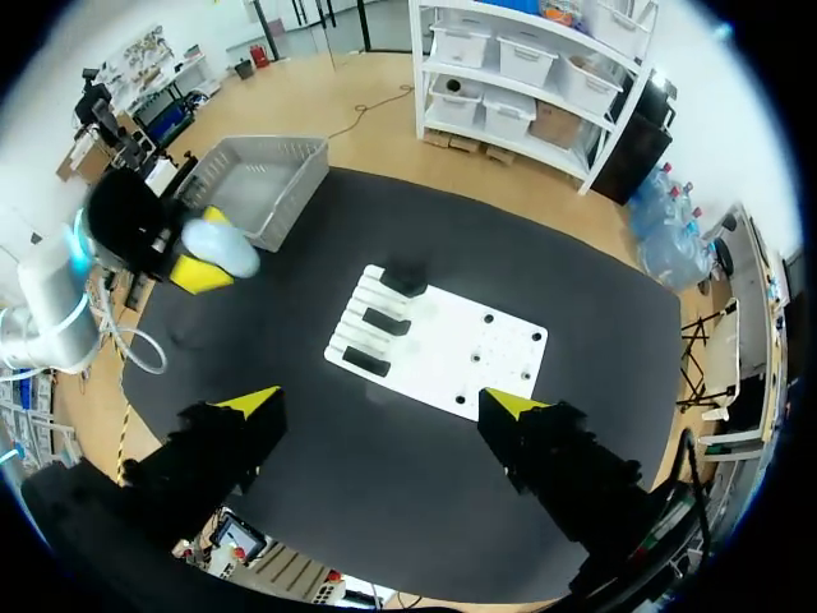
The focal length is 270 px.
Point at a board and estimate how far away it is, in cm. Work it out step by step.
Position in the image: (492, 351)
Endpoints: (417, 400), (457, 295)
Apparent size = √((457 - 417)² + (400 - 295)²) = 112 px
True size ≈ 15.9 cm
Distance = focal length · true size / apparent size = 270 · 15.9 / 112 = 38.3 cm
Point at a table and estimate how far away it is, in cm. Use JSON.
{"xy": [295, 461], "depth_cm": 32.2}
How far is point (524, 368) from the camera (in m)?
0.341
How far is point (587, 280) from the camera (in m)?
0.380
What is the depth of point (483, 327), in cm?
36.7
